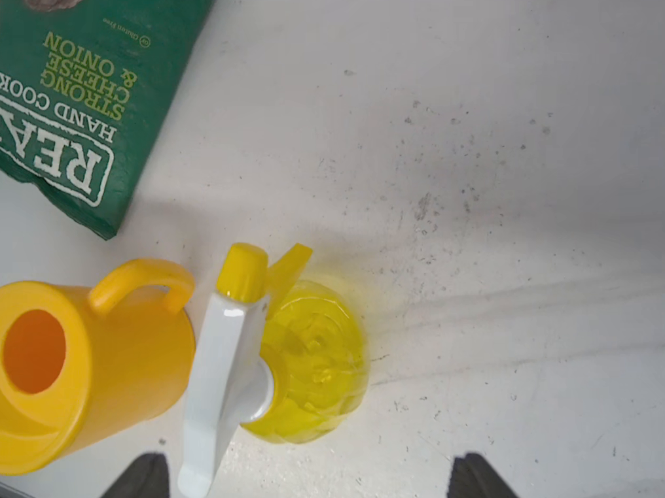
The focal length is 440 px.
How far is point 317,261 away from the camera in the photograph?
330 mm

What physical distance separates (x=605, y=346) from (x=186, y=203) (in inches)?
12.34

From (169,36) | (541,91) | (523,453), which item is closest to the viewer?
(523,453)

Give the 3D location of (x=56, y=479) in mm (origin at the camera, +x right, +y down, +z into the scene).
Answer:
(-222, 172, 348)

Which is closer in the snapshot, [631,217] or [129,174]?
[631,217]

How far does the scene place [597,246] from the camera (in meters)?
0.298

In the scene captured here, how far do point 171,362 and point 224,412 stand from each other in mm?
174

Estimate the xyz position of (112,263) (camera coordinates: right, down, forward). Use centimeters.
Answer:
(-18.5, 1.1, 35.9)

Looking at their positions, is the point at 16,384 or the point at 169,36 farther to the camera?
the point at 169,36

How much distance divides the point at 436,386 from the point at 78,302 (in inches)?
9.01

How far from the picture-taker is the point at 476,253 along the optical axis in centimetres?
31.0

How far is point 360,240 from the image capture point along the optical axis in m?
0.325

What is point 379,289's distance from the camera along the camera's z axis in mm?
319

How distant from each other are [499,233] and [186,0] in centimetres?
29.0

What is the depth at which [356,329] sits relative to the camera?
0.318 m

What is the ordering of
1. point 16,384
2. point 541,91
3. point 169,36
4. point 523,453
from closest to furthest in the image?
1. point 16,384
2. point 523,453
3. point 541,91
4. point 169,36

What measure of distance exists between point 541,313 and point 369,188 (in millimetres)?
140

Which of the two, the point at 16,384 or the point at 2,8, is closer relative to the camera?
the point at 16,384

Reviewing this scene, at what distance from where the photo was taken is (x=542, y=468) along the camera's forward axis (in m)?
0.290

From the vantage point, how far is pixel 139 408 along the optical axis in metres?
0.284

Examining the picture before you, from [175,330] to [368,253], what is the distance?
0.490ft

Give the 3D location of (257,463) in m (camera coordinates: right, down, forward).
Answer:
(-0.056, 0.144, 0.323)

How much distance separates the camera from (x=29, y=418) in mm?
229
